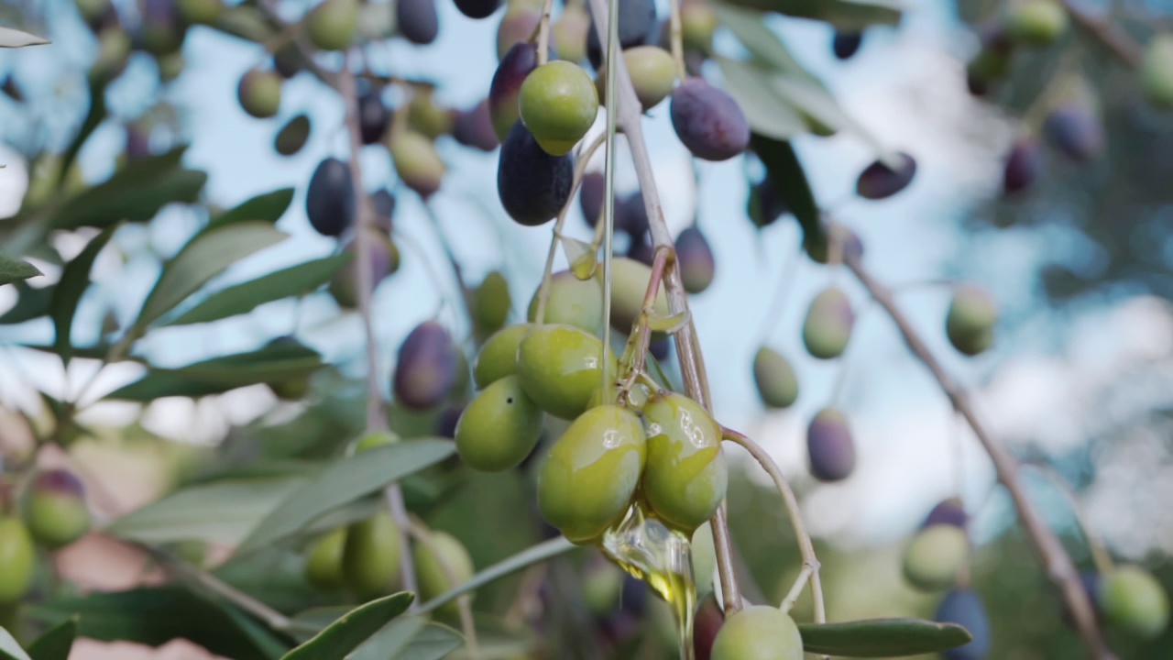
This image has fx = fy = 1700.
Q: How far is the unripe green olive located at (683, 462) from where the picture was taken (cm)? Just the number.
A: 21.6
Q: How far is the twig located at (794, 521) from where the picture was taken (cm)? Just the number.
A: 21.7
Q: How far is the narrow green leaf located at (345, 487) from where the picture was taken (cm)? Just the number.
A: 32.6
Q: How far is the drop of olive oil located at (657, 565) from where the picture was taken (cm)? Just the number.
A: 22.7
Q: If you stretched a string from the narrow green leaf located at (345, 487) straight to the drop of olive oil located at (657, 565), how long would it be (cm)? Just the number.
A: 11.4
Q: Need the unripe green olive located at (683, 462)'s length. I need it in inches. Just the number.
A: 0.7
